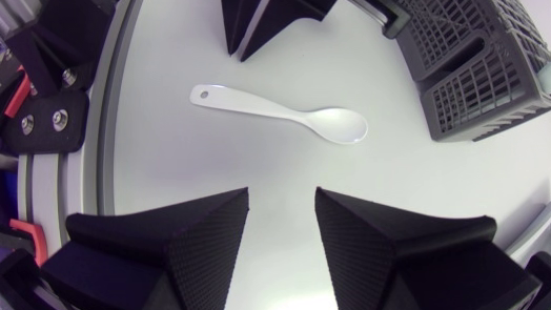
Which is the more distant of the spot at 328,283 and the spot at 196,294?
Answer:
The spot at 328,283.
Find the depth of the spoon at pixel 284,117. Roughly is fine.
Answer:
17cm.
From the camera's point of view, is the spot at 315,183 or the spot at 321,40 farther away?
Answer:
The spot at 321,40.
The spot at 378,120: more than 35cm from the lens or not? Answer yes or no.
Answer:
No.
